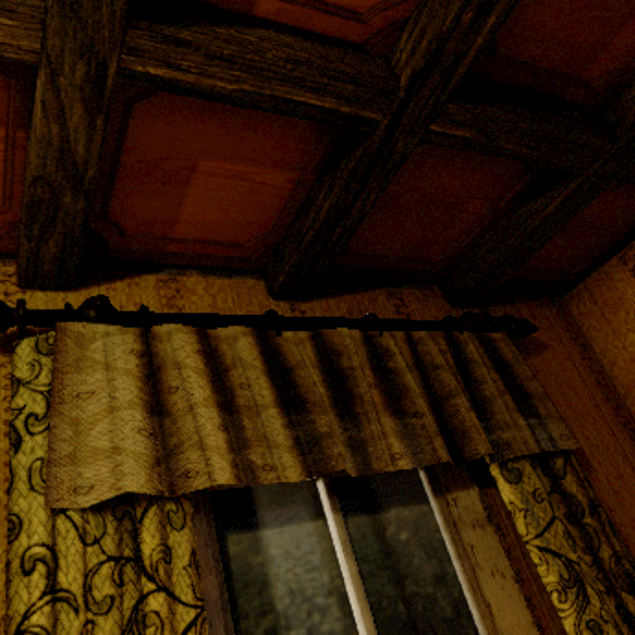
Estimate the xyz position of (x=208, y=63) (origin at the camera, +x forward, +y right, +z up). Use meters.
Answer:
(1.31, -0.25, 0.56)

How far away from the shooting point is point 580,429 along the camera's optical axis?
249cm

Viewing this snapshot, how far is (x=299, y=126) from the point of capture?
1682 millimetres

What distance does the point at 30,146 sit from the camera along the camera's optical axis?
4.54ft

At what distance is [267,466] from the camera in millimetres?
1506

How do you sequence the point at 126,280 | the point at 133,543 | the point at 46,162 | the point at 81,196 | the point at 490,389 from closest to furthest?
the point at 133,543 < the point at 46,162 < the point at 81,196 < the point at 126,280 < the point at 490,389

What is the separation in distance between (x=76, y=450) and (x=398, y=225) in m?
1.39

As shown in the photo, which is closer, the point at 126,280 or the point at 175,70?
the point at 175,70

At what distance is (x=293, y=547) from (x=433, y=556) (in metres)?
0.49

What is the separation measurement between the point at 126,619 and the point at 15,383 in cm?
62

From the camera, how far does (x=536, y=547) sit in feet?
6.04

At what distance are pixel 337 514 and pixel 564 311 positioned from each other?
5.70ft

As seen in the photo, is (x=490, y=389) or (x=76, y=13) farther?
(x=490, y=389)

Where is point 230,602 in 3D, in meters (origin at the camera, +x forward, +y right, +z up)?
(1.53, -0.23, -0.76)

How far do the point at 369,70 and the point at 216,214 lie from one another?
0.65 metres

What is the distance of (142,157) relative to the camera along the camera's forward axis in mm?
1607

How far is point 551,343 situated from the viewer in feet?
9.04

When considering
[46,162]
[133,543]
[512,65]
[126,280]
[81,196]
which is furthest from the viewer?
[126,280]

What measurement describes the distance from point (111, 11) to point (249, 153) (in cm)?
62

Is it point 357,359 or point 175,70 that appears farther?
point 357,359

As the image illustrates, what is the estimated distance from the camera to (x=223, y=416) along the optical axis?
60.1 inches

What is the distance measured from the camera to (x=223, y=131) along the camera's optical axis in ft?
5.31

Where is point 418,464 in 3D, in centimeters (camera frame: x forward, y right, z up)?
(174, 29, -43)
